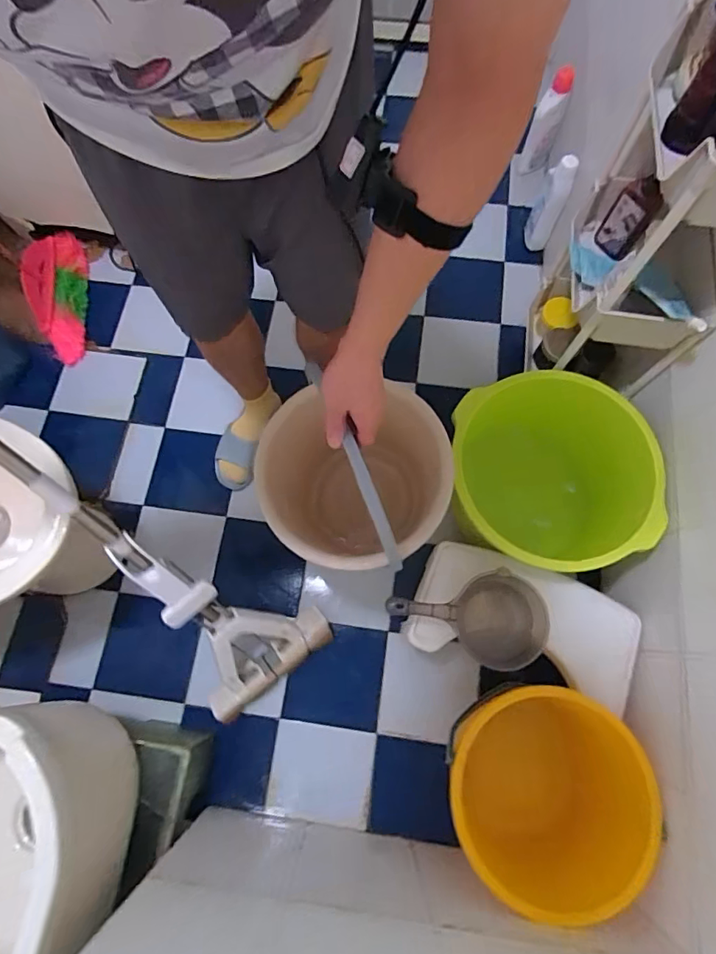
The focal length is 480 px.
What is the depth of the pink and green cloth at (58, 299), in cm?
125.7
